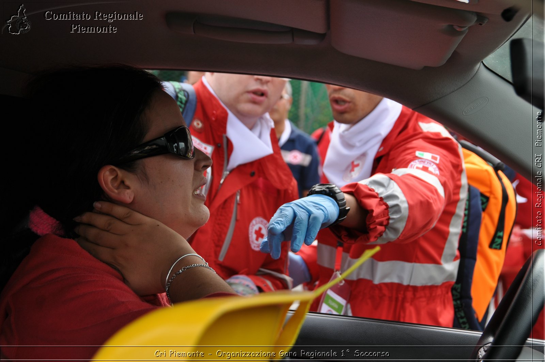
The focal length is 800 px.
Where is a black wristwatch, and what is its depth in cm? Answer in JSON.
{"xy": [335, 196], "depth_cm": 149.6}
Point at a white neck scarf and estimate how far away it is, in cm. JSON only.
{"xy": [246, 136], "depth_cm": 188.2}
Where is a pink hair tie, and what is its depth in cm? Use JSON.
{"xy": [44, 223], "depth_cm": 125.8}
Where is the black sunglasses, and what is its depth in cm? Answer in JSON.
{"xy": [163, 146], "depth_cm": 128.4}
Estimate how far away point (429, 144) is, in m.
1.774
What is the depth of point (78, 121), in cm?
125.1
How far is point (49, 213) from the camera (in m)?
1.270
